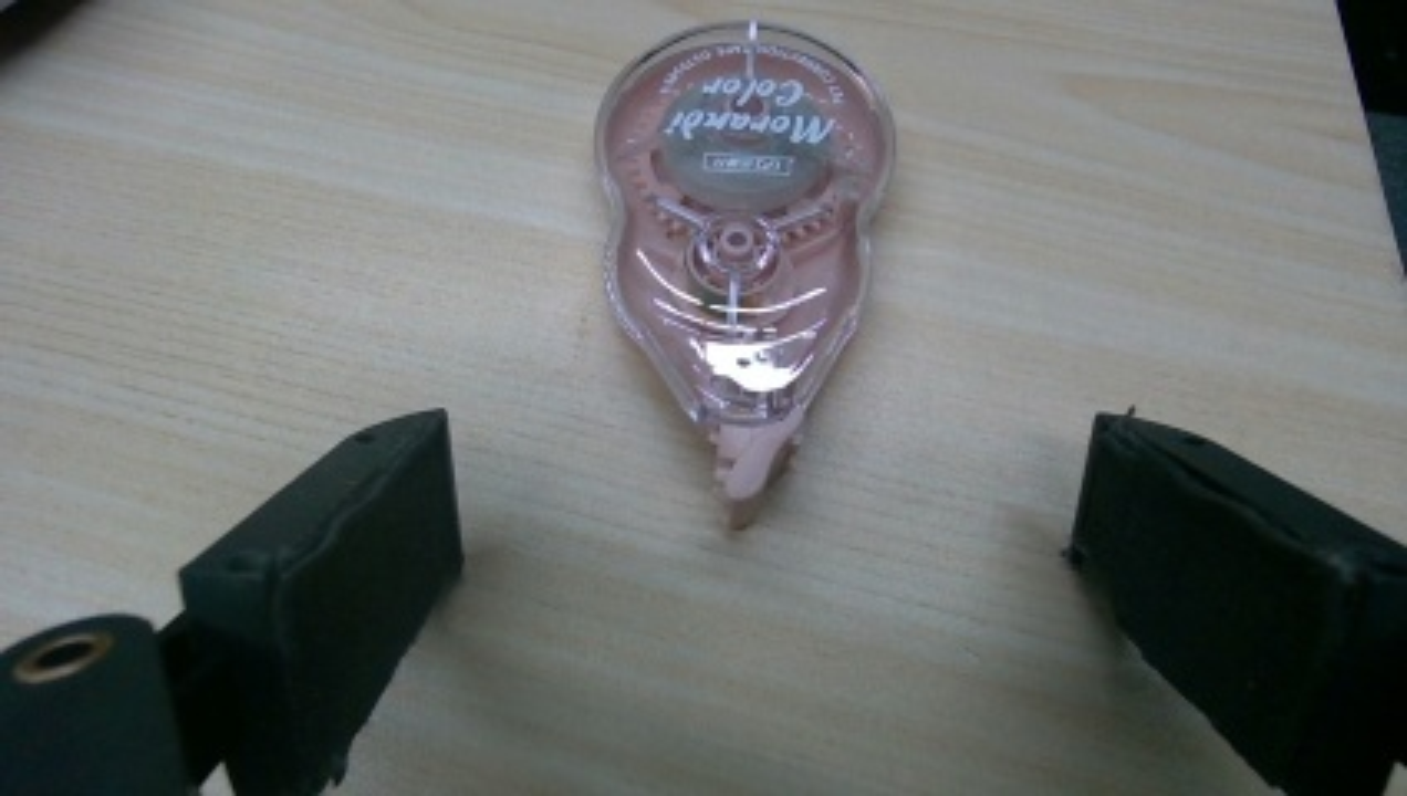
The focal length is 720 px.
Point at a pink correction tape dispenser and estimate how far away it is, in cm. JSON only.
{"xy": [744, 124], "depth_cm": 11.8}
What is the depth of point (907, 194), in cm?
13.3
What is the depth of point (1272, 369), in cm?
11.5
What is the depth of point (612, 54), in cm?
15.2
